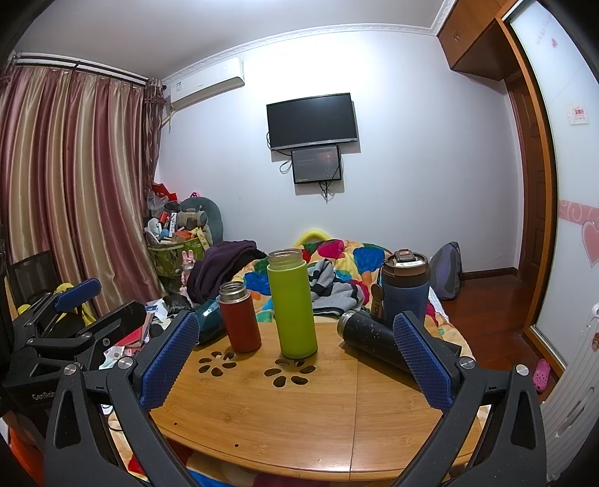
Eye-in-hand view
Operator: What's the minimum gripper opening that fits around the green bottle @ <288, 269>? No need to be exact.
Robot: 6 cm.
